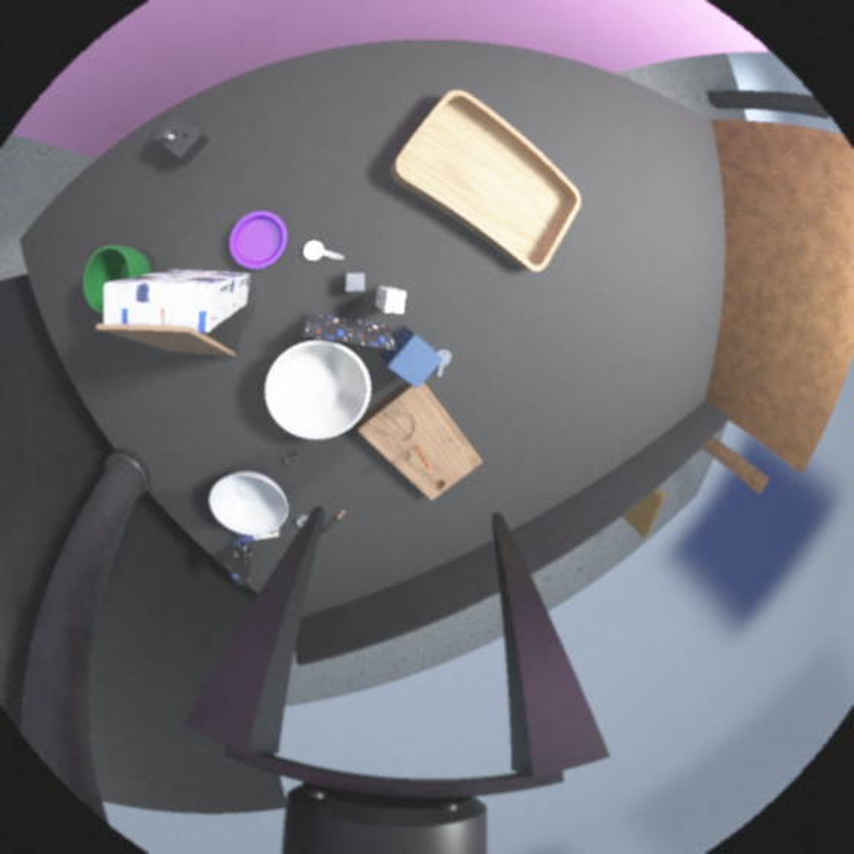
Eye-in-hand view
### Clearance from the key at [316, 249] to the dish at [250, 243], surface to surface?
2.6 cm.

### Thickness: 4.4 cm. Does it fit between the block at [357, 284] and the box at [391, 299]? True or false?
False.

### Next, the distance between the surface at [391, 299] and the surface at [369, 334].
5.8 cm.

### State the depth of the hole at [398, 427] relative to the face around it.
0.3 cm.

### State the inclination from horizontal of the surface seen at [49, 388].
90 degrees.

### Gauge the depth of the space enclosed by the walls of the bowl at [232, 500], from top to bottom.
4.3 cm.

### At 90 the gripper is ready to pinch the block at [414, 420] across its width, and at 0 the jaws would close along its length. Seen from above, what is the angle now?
56 degrees.

